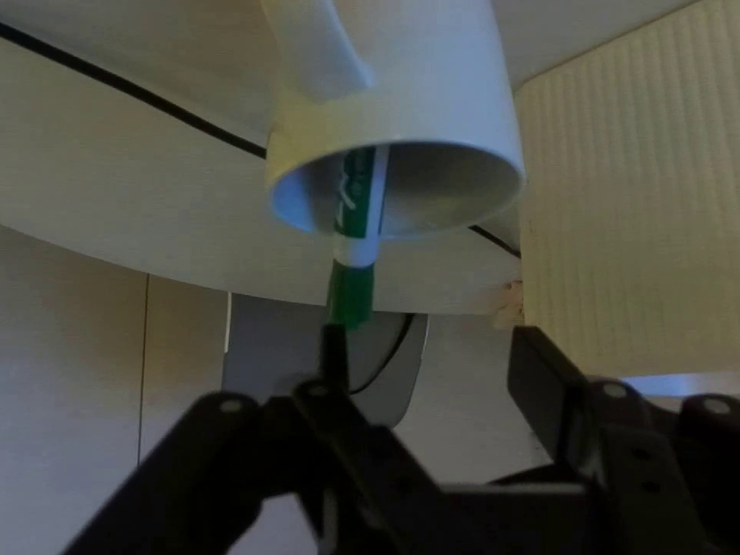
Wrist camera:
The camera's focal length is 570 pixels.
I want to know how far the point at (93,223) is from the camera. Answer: 50.1 centimeters.
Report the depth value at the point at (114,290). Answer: 146.2 centimeters.
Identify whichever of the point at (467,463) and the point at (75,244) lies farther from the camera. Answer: The point at (467,463).
